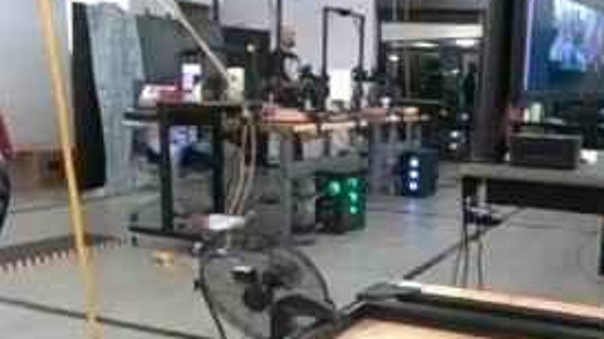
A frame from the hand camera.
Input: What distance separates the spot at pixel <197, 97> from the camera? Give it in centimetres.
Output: Roughly 380.7cm from the viewpoint.
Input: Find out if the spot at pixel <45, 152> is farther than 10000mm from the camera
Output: No.
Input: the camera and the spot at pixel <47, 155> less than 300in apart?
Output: Yes.
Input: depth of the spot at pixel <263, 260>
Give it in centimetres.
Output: Estimated at 270.2cm.
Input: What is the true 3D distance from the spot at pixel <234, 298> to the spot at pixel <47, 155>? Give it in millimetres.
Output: Looks like 2975mm.
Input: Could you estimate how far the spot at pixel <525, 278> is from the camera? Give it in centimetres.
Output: It's about 290.0cm away.
